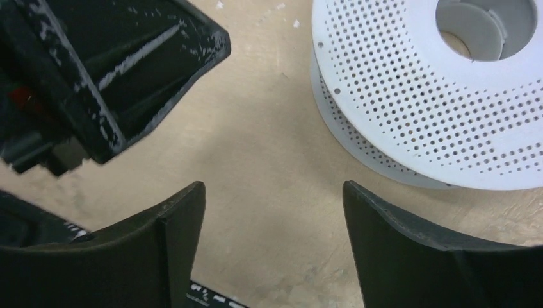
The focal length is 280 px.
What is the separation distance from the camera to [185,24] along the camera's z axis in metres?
0.113

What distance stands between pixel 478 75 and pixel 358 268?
0.410 feet

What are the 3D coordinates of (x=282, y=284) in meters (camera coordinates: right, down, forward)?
(0.005, 0.098, 0.217)

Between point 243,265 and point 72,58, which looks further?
point 243,265

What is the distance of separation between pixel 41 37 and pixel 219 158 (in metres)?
0.167

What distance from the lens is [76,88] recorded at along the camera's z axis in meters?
0.077

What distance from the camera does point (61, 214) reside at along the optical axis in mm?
241

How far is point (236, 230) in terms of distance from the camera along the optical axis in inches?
8.84

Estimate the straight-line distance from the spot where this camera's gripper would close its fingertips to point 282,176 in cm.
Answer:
7.6

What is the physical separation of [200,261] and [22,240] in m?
0.153

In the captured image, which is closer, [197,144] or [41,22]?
[41,22]

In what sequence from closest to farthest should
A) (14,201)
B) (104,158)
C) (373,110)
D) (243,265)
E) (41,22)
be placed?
(41,22) → (104,158) → (373,110) → (243,265) → (14,201)

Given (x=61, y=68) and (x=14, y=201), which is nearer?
(x=61, y=68)

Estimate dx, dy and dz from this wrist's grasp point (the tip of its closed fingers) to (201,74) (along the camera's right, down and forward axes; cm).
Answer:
(-3.4, -5.4, -2.0)

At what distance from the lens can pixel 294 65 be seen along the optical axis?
0.766 ft

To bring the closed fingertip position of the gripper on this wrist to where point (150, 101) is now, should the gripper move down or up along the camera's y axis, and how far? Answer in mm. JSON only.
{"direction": "up", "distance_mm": 38}

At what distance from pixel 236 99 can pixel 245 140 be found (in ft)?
0.119

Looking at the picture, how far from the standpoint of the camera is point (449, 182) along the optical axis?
0.149 meters

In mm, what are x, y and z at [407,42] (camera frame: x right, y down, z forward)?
(75, -67, 158)

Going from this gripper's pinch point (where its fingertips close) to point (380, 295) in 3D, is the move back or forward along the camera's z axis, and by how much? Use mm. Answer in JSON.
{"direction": "back", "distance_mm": 51}

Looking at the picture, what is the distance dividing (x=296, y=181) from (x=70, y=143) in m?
0.163

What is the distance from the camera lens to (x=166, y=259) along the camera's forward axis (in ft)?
0.313

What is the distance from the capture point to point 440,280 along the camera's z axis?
0.062 metres

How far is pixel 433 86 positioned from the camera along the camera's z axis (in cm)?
15.4

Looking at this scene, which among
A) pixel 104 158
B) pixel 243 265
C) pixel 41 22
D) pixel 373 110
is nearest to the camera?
pixel 41 22

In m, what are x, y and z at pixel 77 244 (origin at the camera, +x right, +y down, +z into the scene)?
(-0.049, 0.021, 0.067)
